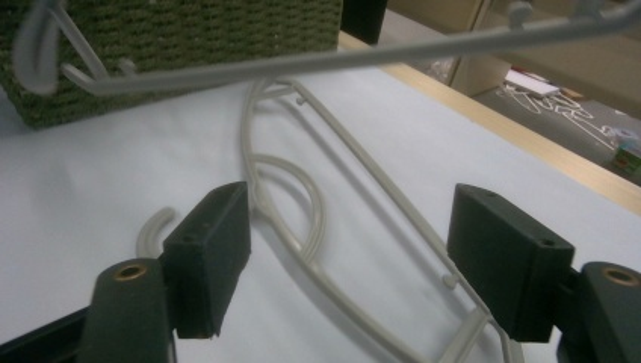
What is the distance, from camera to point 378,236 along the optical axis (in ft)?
0.839

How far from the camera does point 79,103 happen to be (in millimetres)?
317

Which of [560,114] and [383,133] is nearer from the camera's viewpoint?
[383,133]

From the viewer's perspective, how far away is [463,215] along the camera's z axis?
0.093 metres

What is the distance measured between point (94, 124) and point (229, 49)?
16.2 cm

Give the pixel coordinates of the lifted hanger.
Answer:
(340, 56)

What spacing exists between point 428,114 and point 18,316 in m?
0.408

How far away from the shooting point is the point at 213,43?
0.364 m

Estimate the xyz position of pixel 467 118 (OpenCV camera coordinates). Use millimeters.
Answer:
(183, -78, 405)

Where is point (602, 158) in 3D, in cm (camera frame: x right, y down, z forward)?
(136.2, -11.3, 157.3)

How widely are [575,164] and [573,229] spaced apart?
0.150 m

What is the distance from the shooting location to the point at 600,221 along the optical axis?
0.954 feet

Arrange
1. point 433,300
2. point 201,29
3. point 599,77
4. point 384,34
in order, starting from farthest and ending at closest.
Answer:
1. point 384,34
2. point 599,77
3. point 201,29
4. point 433,300

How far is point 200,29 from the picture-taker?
34.7 cm

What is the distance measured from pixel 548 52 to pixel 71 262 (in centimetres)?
172.0

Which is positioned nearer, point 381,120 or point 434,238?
point 434,238

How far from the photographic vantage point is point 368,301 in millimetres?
215

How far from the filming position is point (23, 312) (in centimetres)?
18.9
